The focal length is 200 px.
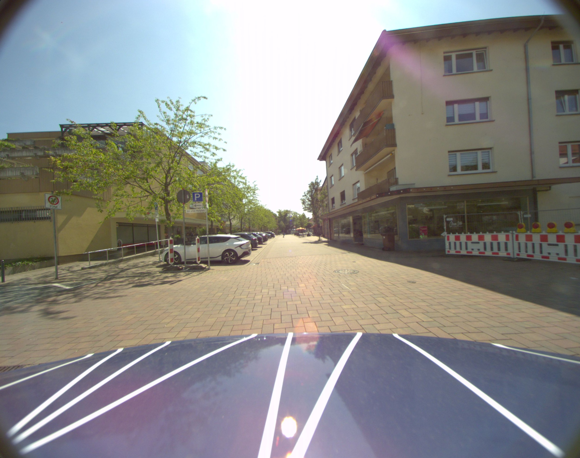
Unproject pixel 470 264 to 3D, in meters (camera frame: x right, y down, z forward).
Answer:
(7.19, 1.34, 8.17)

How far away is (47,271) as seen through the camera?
1090 centimetres

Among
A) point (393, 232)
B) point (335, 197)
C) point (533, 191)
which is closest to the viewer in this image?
point (533, 191)

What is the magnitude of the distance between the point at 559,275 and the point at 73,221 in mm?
22434

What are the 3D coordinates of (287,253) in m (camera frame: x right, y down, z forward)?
(-0.29, 1.64, 15.42)

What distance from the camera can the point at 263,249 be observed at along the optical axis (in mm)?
18956

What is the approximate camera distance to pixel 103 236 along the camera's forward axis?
14645 millimetres

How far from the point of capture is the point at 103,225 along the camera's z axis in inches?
578

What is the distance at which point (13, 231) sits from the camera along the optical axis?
1167 centimetres

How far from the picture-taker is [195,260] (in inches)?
411

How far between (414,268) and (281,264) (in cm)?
585

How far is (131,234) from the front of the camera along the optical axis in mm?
17534

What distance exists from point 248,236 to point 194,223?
1274 cm

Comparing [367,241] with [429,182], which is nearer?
[429,182]

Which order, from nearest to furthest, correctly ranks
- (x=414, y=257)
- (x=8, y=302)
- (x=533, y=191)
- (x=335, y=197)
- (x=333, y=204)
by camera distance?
(x=8, y=302) → (x=414, y=257) → (x=533, y=191) → (x=335, y=197) → (x=333, y=204)

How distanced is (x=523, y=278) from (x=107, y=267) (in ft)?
59.0

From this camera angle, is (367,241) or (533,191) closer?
(533,191)

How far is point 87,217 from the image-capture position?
13.5 metres

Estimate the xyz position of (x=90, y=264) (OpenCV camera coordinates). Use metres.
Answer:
(-12.39, 2.04, 12.55)

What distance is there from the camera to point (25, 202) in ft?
38.3

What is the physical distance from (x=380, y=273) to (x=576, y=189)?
13.4 metres

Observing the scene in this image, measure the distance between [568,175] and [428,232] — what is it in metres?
7.11

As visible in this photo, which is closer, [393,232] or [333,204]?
[393,232]
